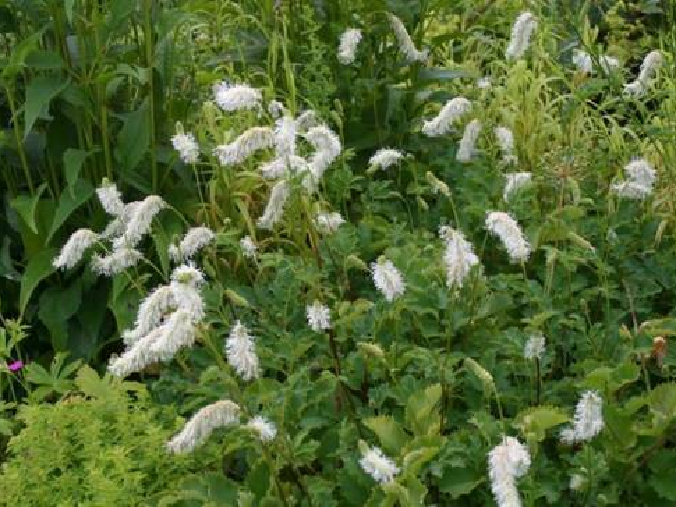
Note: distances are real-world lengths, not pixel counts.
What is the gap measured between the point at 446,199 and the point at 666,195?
62 cm

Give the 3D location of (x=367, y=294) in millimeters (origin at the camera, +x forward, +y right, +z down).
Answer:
(2862, 70, 99)

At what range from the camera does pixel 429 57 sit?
423cm

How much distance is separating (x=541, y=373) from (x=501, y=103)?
69.7 inches

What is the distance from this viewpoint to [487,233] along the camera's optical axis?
2762 millimetres

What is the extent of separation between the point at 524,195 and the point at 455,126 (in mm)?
1088

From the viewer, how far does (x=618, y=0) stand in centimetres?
511

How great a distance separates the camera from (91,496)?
243 cm

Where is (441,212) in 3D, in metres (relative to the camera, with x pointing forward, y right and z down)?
(3.28, 0.28, -0.11)

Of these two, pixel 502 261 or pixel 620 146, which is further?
pixel 620 146

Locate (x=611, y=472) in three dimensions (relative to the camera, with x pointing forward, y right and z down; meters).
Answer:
(2.15, 0.49, 0.40)

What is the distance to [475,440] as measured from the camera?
6.97 ft

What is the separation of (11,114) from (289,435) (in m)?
1.63

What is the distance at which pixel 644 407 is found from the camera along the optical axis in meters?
2.43

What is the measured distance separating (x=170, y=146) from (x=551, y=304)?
1289mm

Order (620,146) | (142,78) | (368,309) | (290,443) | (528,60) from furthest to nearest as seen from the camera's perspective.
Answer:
(528,60) > (620,146) > (142,78) > (368,309) > (290,443)

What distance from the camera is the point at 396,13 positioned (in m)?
3.65

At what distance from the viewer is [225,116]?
3765mm

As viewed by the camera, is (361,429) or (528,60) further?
(528,60)

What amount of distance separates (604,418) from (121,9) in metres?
1.62

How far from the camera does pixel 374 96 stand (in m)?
3.61

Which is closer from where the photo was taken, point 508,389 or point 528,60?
point 508,389

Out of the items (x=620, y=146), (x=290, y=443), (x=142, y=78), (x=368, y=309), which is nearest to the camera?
(x=290, y=443)
